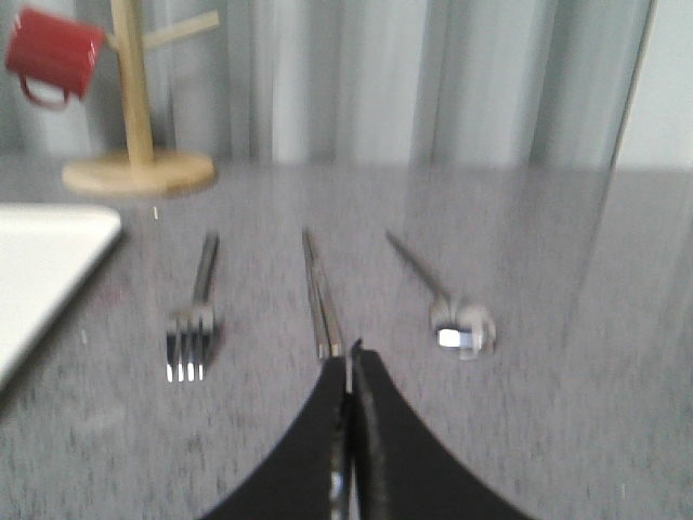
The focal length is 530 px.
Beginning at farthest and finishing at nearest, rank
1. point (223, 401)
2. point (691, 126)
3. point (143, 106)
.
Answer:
point (691, 126) → point (143, 106) → point (223, 401)

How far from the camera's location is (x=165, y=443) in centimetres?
22.3

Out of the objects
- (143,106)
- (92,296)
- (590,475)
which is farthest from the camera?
(143,106)

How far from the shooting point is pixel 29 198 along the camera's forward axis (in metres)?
0.484

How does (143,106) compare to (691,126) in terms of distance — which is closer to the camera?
(143,106)

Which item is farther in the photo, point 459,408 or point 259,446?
point 459,408

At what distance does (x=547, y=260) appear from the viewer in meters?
0.418

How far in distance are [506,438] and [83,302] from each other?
24.9 cm

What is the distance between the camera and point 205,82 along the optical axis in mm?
622

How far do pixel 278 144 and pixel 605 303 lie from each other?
0.425 m

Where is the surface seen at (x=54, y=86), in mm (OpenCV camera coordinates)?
(-263, -147, 490)

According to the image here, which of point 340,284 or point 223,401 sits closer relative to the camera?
point 223,401

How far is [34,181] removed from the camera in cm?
53.1

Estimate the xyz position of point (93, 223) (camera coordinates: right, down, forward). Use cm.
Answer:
(-19.9, -1.9, 42.7)

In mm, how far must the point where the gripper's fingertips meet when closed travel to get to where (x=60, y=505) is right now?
144

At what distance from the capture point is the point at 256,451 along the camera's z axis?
221mm

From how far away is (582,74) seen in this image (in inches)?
25.93

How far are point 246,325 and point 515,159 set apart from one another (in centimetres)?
50.1

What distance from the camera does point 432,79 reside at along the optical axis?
64.2 centimetres

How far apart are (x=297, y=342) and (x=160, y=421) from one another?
8.4cm

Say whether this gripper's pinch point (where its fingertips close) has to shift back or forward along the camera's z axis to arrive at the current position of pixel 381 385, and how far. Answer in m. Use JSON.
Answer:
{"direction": "back", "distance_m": 0.020}

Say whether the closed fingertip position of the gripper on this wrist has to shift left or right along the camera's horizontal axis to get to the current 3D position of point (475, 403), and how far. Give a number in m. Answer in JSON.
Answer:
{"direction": "right", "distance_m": 0.060}

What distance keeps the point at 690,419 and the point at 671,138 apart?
1.835ft

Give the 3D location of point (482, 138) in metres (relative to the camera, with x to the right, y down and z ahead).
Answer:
(0.177, -0.139, 0.679)

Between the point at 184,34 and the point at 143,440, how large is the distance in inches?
16.78

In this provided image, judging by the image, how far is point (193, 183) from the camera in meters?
0.539

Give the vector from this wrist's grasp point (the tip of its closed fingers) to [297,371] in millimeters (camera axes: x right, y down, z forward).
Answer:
(-26, 31, 155)
